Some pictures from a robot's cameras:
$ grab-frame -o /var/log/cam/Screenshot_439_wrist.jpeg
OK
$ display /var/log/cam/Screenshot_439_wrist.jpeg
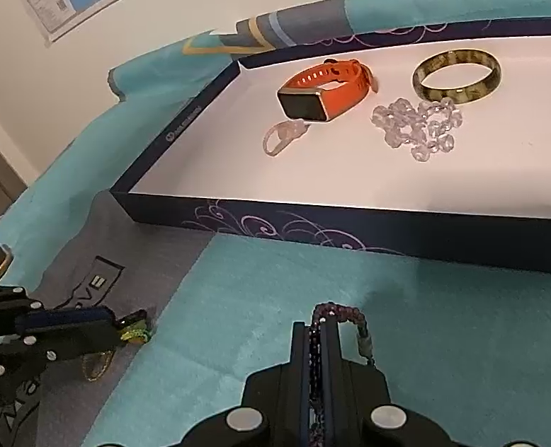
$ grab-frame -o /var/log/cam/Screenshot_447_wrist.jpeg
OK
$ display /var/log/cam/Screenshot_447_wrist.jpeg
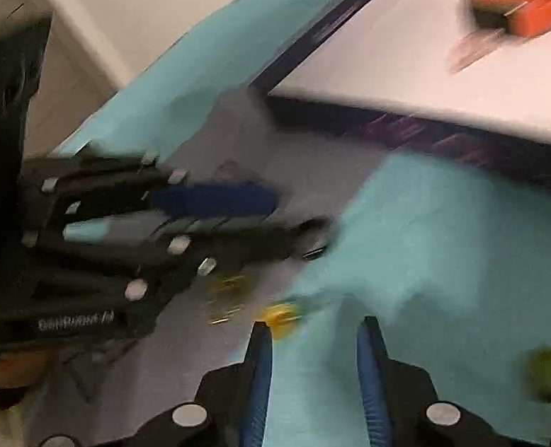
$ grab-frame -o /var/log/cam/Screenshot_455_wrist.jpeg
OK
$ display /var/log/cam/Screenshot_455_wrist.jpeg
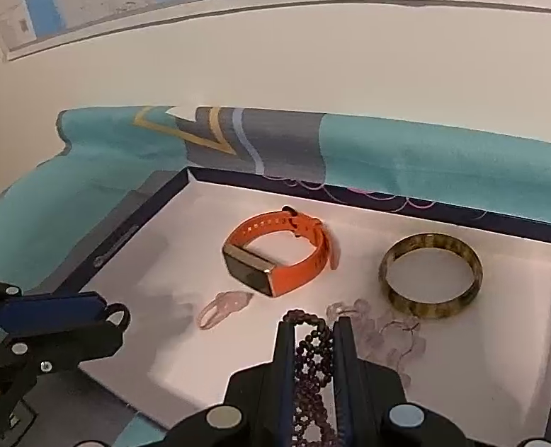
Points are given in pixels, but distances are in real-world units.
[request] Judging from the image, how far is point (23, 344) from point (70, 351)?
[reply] 0.021 meters
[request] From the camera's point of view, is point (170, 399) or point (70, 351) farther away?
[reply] point (170, 399)
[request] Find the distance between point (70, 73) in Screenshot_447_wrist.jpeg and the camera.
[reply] 1.277 meters
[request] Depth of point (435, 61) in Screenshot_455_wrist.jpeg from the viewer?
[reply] 0.277 meters
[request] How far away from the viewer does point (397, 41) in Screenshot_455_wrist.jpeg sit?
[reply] 0.284 meters
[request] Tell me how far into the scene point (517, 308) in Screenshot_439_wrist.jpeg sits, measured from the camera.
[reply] 0.147 meters
